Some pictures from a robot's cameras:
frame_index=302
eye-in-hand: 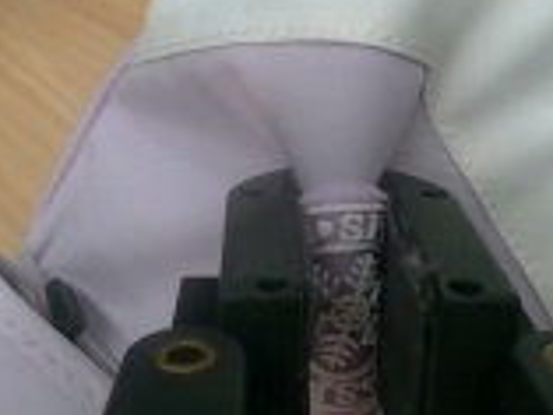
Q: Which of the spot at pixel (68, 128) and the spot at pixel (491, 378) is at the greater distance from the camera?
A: The spot at pixel (68, 128).
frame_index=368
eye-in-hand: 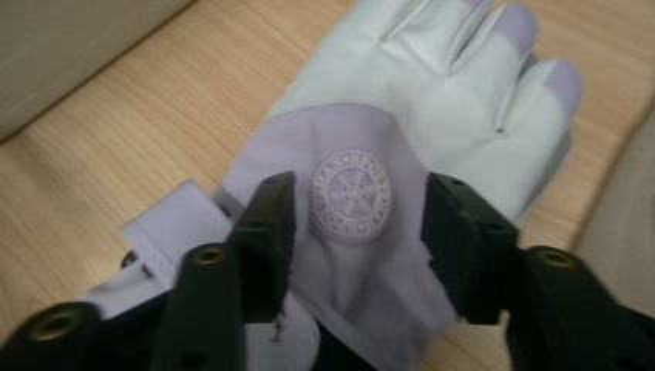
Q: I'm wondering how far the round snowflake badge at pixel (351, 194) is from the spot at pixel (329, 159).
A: Roughly 1.2 centimetres.
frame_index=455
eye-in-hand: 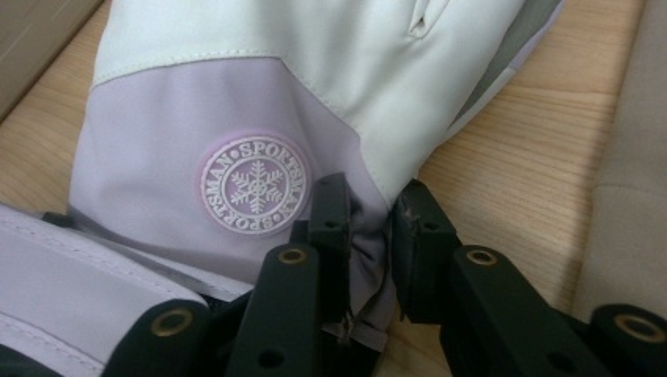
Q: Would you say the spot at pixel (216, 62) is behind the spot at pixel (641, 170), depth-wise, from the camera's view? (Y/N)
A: N.
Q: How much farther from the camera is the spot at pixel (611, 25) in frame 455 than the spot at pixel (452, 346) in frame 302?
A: 4.9 centimetres.
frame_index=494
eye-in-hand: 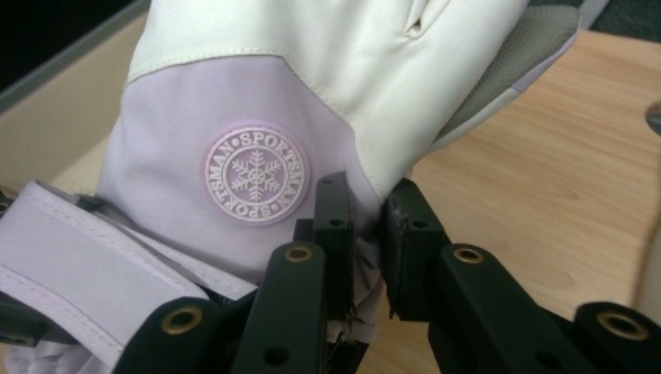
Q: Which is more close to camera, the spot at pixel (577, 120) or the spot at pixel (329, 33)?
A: The spot at pixel (329, 33).
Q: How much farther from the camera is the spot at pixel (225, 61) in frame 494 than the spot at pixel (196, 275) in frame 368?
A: 2.4 centimetres.
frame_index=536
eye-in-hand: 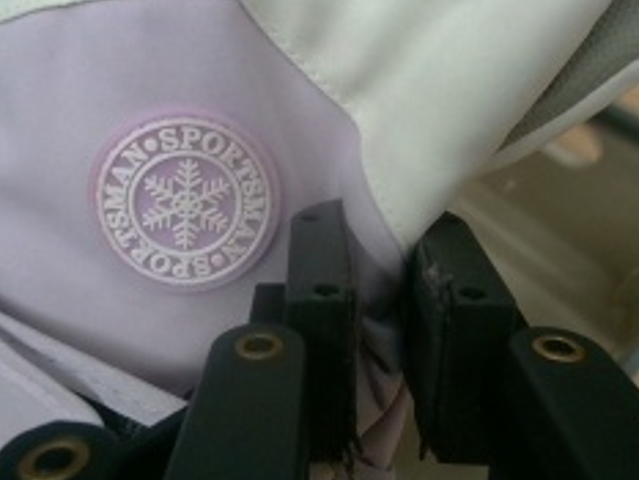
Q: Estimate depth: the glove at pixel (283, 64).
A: Roughly 8.8 centimetres.
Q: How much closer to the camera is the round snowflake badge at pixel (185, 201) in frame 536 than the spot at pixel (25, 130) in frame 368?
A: 12.9 centimetres.
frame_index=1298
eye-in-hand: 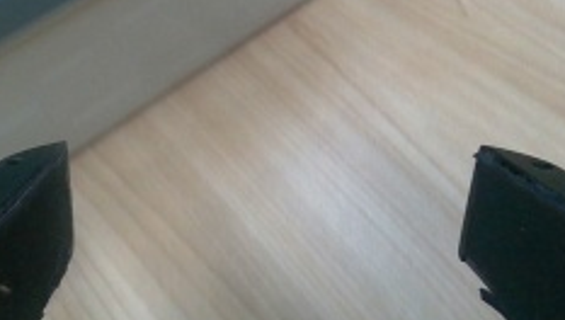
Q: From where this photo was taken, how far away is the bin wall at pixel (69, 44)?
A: Roughly 15.7 centimetres.
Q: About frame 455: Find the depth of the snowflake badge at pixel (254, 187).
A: Roughly 8.8 centimetres.
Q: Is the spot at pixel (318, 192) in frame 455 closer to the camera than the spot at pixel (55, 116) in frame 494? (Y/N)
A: Y.
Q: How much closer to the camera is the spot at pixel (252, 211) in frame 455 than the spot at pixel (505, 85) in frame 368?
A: 2.7 centimetres.
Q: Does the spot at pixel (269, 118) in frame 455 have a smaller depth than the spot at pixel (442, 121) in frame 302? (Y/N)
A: Y.
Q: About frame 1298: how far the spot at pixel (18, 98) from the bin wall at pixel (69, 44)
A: Roughly 2.4 centimetres.
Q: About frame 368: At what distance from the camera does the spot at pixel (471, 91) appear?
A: Roughly 11.0 centimetres.
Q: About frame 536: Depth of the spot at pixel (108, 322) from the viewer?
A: Roughly 9.5 centimetres.
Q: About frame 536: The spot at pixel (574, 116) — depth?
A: Roughly 10.1 centimetres.
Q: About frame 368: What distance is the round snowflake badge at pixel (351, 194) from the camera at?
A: Roughly 9.3 centimetres.
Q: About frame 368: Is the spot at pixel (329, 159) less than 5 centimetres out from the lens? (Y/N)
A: N.
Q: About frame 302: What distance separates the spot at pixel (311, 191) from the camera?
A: Roughly 10.7 centimetres.
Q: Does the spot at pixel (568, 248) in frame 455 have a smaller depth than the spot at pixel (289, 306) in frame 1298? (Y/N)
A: Y.
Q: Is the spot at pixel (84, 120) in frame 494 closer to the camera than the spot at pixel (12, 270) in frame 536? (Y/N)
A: N.
